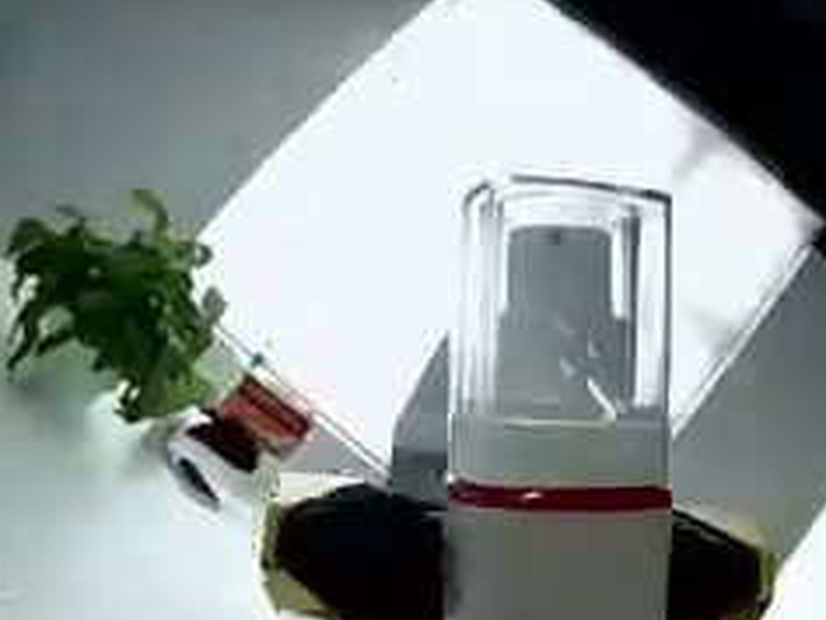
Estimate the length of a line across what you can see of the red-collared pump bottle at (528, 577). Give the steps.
True span: about 2.8 cm
Edge pixels: (452, 576), (662, 581)
Span in the image = sqrt((662 - 452)^2 + (581 - 576)^2) = 210 px
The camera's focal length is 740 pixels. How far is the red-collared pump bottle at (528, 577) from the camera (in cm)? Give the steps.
Depth = focal length * true span / span in the image = 740 * 2.8 / 210 = 9.9 cm
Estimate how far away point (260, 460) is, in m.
1.61
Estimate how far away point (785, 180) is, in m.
2.79
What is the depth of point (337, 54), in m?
2.57
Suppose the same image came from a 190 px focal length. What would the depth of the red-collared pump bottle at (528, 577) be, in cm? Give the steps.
Depth = focal length * true span / span in the image = 190 * 2.8 / 210 = 2.5 cm
